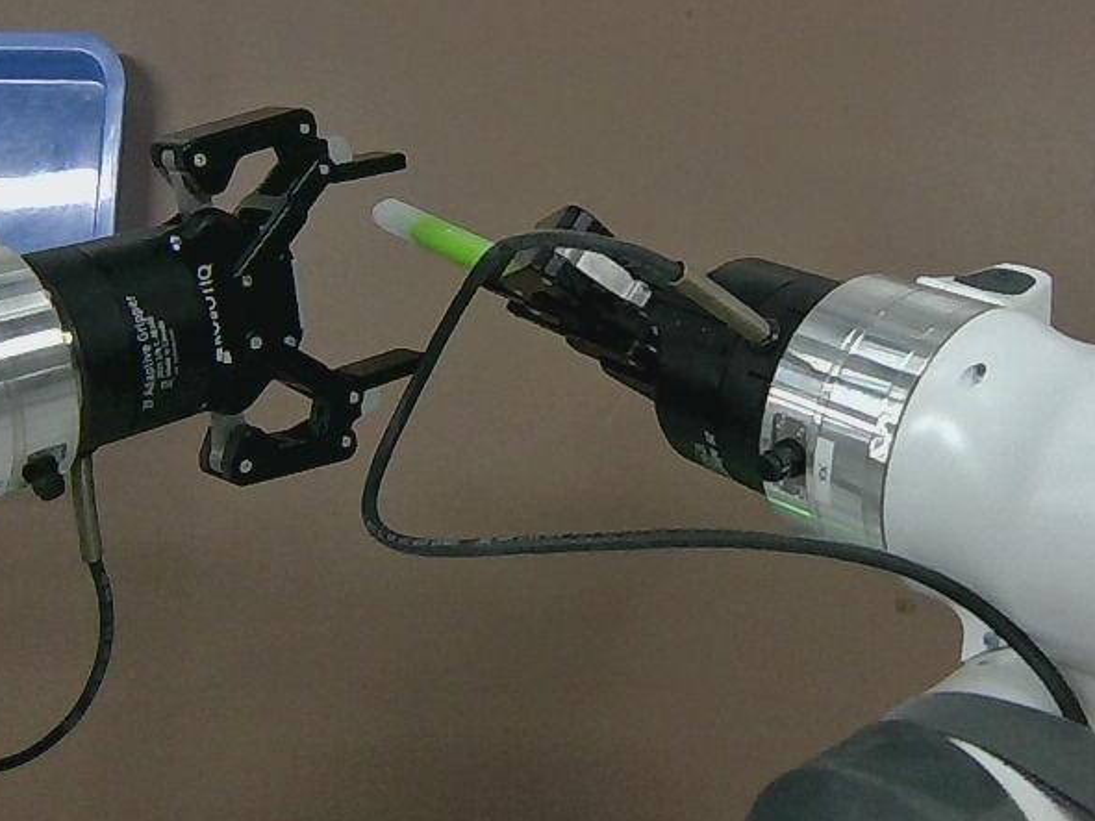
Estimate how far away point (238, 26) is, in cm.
89.7
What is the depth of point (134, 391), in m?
0.455
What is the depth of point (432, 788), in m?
0.825
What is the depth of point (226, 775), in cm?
82.3
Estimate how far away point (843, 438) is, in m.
0.364
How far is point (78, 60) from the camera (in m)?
0.866
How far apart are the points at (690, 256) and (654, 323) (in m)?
0.455
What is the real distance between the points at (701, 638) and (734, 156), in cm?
32.8
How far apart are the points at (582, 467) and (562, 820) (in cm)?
22.5
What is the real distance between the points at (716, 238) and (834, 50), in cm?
15.8
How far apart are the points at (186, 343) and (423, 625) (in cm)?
43.6
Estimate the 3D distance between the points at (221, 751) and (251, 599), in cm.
9.6
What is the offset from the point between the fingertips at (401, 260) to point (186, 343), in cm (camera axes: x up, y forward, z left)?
-3.0, -11.8, 5.2
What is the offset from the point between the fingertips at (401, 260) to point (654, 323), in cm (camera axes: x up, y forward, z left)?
-2.0, -15.4, -12.1
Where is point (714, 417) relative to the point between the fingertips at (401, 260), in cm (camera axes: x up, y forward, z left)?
-4.9, -17.5, -14.0
